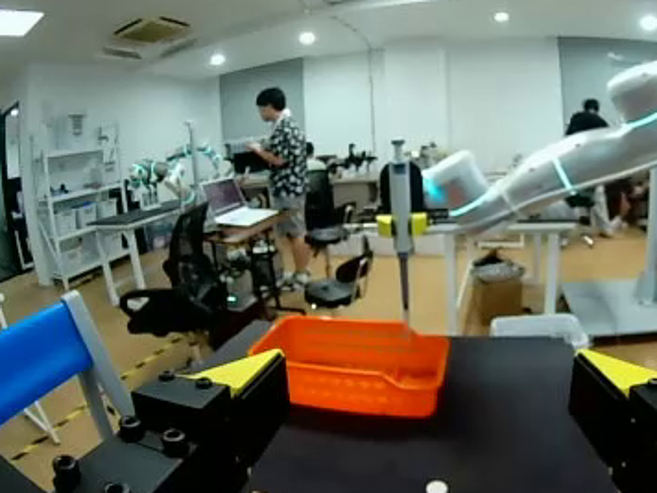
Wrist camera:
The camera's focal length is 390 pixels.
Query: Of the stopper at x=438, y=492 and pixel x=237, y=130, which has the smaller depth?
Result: The stopper at x=438, y=492
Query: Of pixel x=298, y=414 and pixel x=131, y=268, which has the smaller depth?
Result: Pixel x=298, y=414
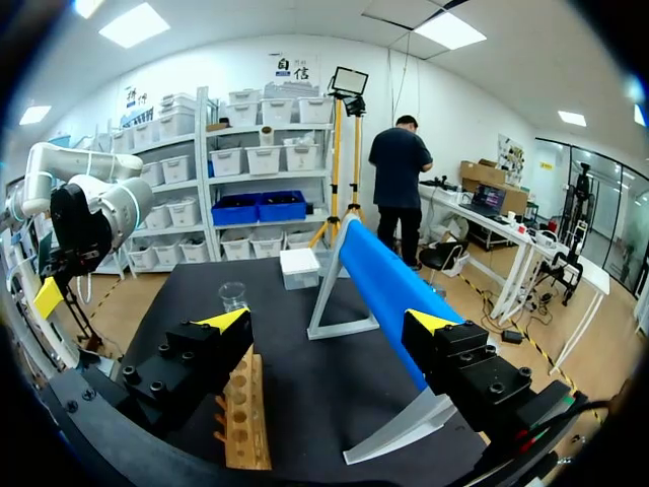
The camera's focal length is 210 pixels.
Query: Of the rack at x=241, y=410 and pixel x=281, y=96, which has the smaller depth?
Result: The rack at x=241, y=410
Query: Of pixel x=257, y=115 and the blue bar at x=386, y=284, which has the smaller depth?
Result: The blue bar at x=386, y=284
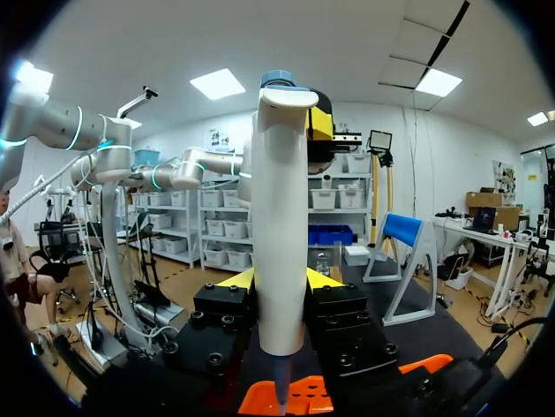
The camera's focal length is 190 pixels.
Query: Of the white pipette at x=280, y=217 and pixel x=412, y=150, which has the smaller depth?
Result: The white pipette at x=280, y=217
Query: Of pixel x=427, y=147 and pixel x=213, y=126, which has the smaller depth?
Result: Pixel x=427, y=147
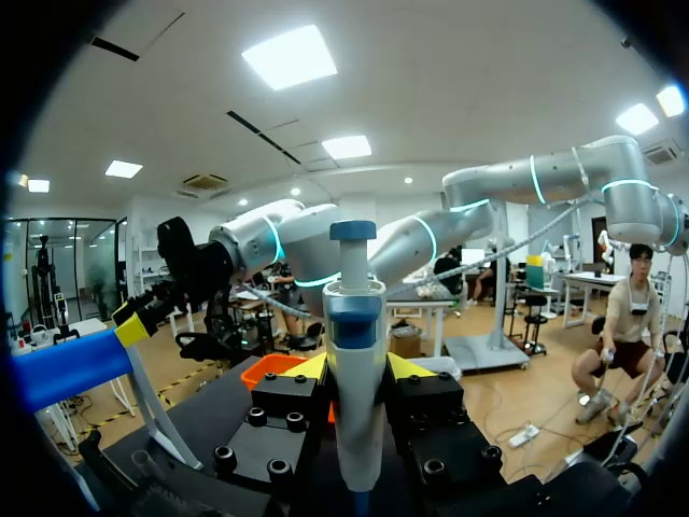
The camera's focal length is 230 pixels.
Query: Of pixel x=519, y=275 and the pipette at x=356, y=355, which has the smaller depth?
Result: The pipette at x=356, y=355
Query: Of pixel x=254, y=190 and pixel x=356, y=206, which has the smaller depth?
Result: Pixel x=254, y=190
